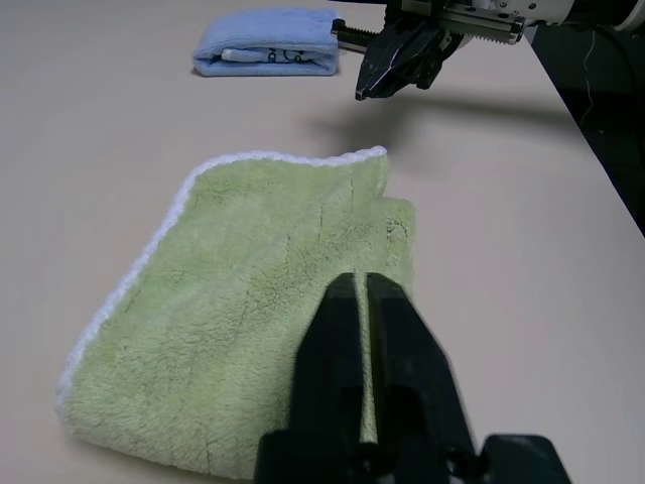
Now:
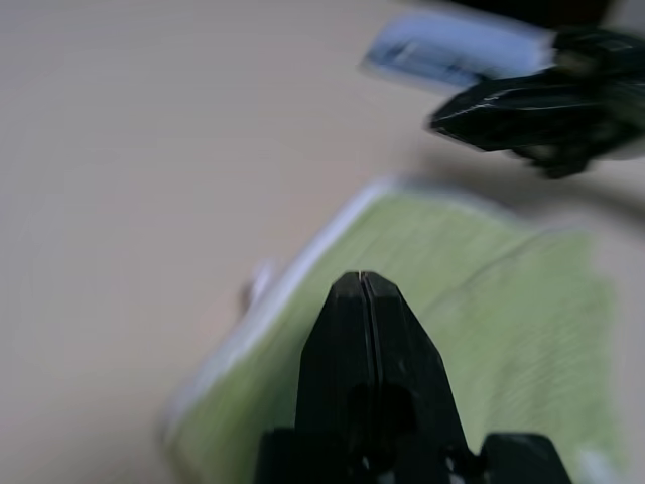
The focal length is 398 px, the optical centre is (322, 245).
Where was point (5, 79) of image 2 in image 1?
out of view
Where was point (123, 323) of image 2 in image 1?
[22, 377]
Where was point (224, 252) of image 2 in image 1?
[102, 284]
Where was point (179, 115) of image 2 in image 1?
[23, 174]
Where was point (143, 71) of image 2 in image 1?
out of view
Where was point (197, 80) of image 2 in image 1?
[31, 134]
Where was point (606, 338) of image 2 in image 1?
[432, 241]
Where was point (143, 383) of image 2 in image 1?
[56, 417]
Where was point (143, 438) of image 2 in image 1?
[68, 457]
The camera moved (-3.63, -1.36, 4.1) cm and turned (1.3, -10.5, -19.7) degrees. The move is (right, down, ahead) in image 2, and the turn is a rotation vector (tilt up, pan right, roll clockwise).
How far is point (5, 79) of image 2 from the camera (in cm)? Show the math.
Match in image 1: out of view, so can't triangulate
Estimated depth ≈ 33.8 cm
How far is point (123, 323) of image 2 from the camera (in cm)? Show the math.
Match in image 1: (22, 377)
Lens distortion: small
Corrected for the turn = (22, 377) rotated by (-1.3, 10.5, 19.7) degrees = (97, 286)
Parallax in y = 286 − 323 = -37 px
Pixels from centre = 286 − 245 = 41 px
Depth = (focal length × move down − pixels from centre × move ahead) / parallax = (398 × (-1.36) − 41 × 4.1) / (-37) = (-541.28 − 168.1) / (-37) = -709.38 / (-37) = 19.2 cm
